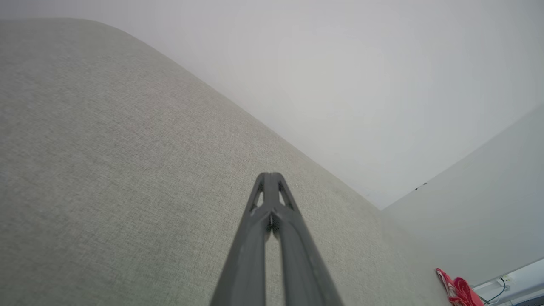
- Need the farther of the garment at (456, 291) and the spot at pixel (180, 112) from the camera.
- The farther one is the garment at (456, 291).
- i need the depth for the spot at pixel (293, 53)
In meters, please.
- Looks like 0.564 meters.
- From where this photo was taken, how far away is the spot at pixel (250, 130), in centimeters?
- About 39.8 centimeters from the camera.
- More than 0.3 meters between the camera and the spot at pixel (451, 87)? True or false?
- true
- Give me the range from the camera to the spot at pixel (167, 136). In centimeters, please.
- Maybe 25.3 centimeters.
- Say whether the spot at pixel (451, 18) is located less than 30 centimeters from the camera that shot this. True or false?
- false
